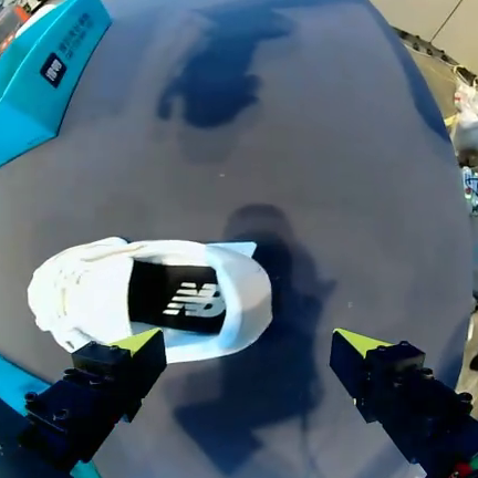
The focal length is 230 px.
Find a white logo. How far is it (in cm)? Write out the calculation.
Location: (203, 302)
Edge pixels: (194, 315), (196, 285)
Size in pixels = sqrt((196 - 194)^2 + (315 - 285)^2) = 30 px
Real size ≈ 2.6 cm
Distance from the camera = focal length * real size / size in pixels = 230 * 2.6 / 30 = 19.9 cm
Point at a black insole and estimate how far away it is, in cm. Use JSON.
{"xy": [168, 297], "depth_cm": 19.1}
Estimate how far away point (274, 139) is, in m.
0.25
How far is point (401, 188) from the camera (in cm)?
24.0
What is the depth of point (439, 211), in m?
0.24
